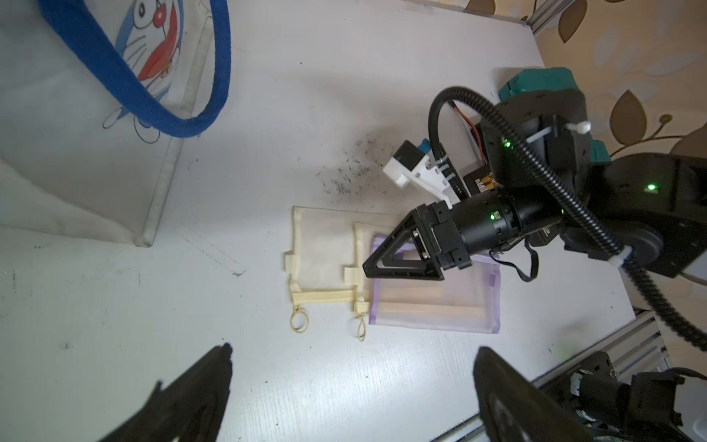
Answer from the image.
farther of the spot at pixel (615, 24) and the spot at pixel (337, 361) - The spot at pixel (615, 24)
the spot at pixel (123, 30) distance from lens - 5.9 inches
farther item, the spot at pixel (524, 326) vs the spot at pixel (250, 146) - The spot at pixel (524, 326)
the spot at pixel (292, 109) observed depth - 14.6 inches
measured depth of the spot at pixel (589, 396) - 15.5 inches
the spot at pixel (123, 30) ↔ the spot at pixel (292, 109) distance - 9.1 inches
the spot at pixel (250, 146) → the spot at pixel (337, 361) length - 11.6 inches
